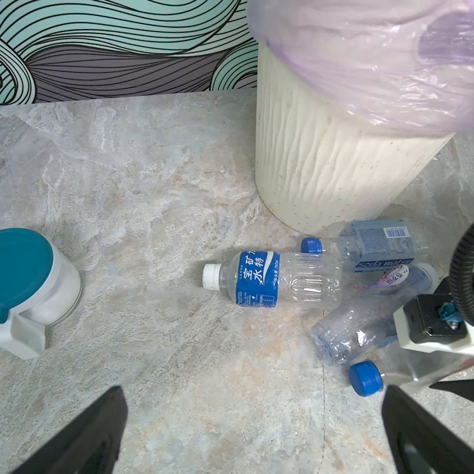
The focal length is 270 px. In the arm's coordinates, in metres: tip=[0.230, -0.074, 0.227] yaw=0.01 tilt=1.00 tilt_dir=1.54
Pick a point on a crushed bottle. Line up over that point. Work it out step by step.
Crushed bottle: pixel (353, 328)
Spot straight below the gripper: (237, 408)
Error right in the image ≈ 0.124 m
Error up in the image ≈ 0.068 m
Image right, in the arm's axes = (cos(yaw), sin(yaw)) = (cos(0.01), sin(0.01)) = (1.000, 0.010)
Image up, in the arm's axes = (-sin(yaw), cos(yaw)) = (-0.010, 1.000)
Move = error right × image right + error up × image up = 0.124 × (1.000, 0.010) + 0.068 × (-0.010, 1.000) = (0.123, 0.069) m
New position = tip + move = (0.230, -0.074) + (0.123, 0.069) = (0.353, -0.005) m
Length of the move = √(0.123² + 0.069²) = 0.141 m
Lined up to begin with (within 0.02 m)? 0.141 ≥ 0.02, so no
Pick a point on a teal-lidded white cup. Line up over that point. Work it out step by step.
Teal-lidded white cup: pixel (12, 283)
Spot straight below the gripper: (237, 408)
Error right in the image ≈ -0.219 m
Error up in the image ≈ 0.097 m
Image right, in the arm's axes = (cos(yaw), sin(yaw)) = (cos(0.01), sin(0.01)) = (1.000, 0.010)
Image up, in the arm's axes = (-sin(yaw), cos(yaw)) = (-0.010, 1.000)
Move = error right × image right + error up × image up = -0.219 × (1.000, 0.010) + 0.097 × (-0.010, 1.000) = (-0.220, 0.095) m
New position = tip + move = (0.230, -0.074) + (-0.220, 0.095) = (0.010, 0.021) m
Length of the move = √((-0.220)² + 0.095²) = 0.240 m
Lined up to begin with (within 0.02 m)? 0.240 ≥ 0.02, so no
